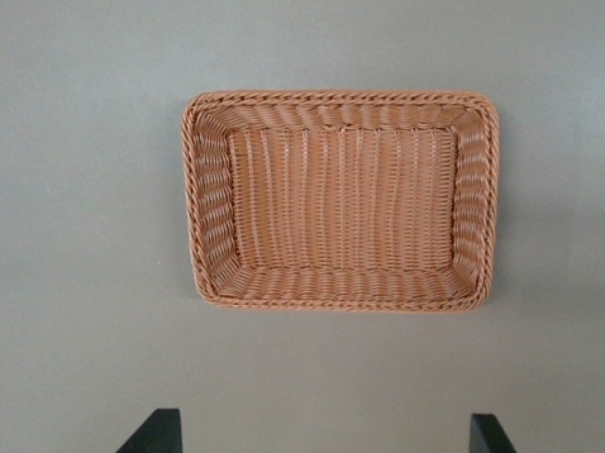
From where this photo was taken, how far away is the brown wicker basket? Roughly is fine. Write numbers in words.
Answer: Sixty centimetres.
From this photo, how wide is the brown wicker basket? Roughly is fine. Write numbers in words.
Answer: Twenty-four centimetres.
How long is the brown wicker basket, measured along its longest visible side? Roughly is fine. Write numbers in words.
Answer: Thirty-four centimetres.
